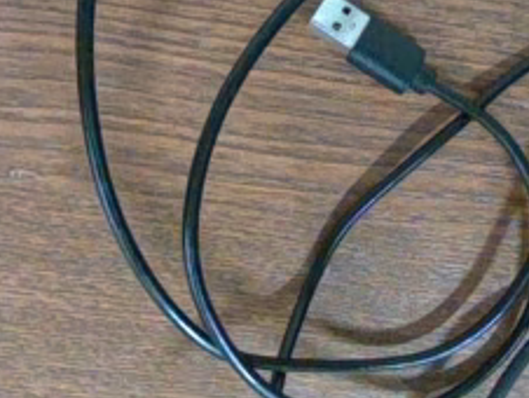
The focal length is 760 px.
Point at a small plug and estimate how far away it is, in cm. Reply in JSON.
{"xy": [385, 52], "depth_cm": 19.6}
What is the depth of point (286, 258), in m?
0.203
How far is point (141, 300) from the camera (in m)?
0.197
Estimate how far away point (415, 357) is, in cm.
20.7
